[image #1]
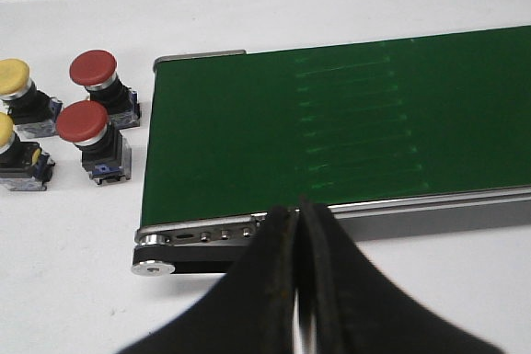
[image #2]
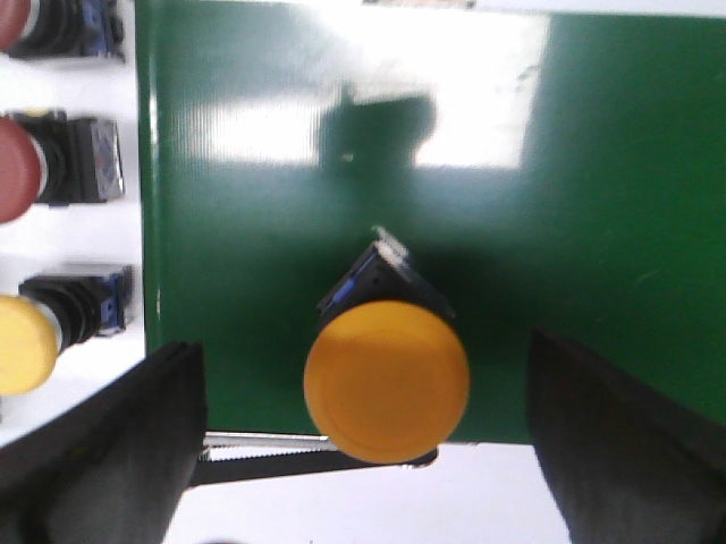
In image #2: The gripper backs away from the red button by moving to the right.
